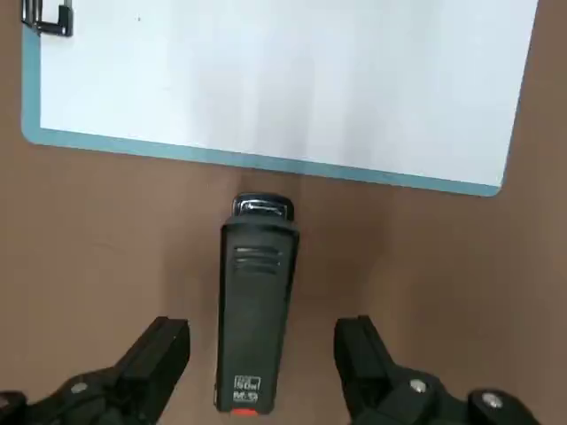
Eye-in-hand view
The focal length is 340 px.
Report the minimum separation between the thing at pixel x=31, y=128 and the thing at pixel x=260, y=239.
15 mm
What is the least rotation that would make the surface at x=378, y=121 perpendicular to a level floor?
89 deg
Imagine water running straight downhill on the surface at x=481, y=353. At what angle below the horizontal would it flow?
0 deg
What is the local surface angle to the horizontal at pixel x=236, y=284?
14 deg
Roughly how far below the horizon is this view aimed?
83 deg
